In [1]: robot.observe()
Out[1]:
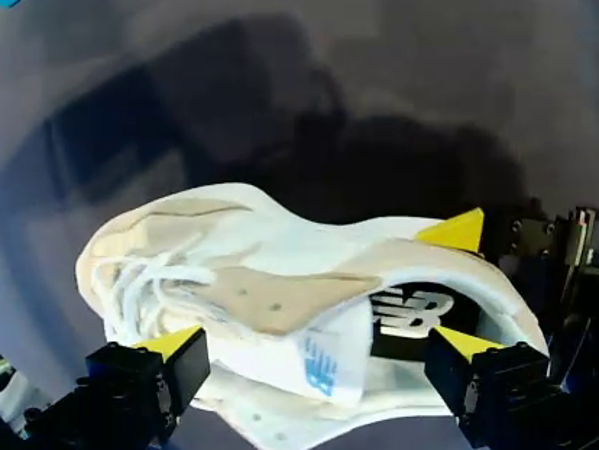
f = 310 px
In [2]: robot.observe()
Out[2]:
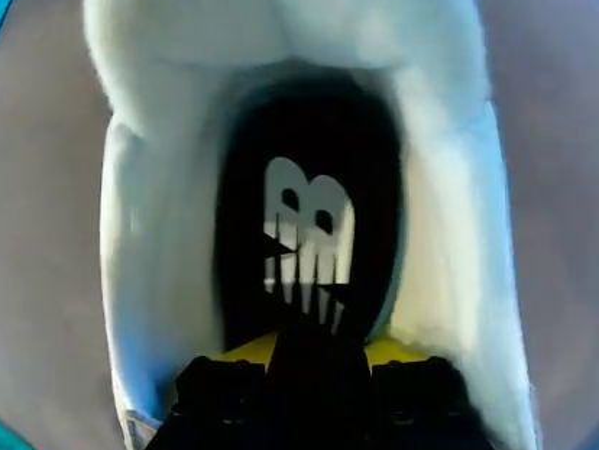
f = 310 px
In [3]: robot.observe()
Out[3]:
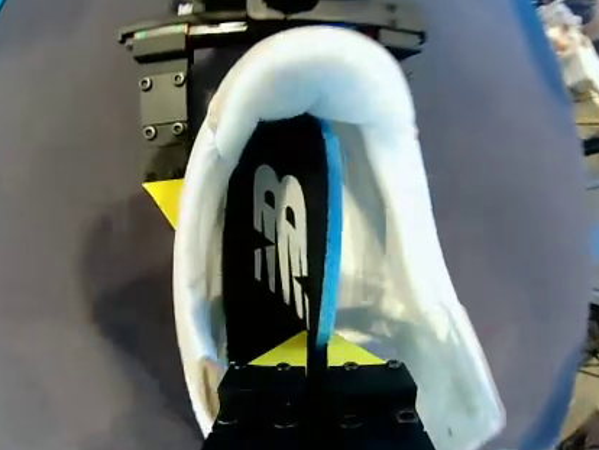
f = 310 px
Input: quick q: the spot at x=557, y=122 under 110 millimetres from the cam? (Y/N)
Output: N
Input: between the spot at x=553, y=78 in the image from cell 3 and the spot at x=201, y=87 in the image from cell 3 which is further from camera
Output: The spot at x=553, y=78 in the image from cell 3
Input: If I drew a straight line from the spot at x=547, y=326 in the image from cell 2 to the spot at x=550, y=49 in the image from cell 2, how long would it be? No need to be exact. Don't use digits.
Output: One hundred seventy-four millimetres
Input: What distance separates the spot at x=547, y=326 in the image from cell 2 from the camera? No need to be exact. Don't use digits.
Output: One hundred thirty-one millimetres
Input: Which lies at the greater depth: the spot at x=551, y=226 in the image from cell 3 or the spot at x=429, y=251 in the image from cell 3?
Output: The spot at x=551, y=226 in the image from cell 3
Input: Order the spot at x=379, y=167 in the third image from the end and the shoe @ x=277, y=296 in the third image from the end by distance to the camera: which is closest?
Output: The shoe @ x=277, y=296 in the third image from the end
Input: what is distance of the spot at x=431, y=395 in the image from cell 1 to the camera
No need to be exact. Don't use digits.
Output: One hundred twenty-five millimetres
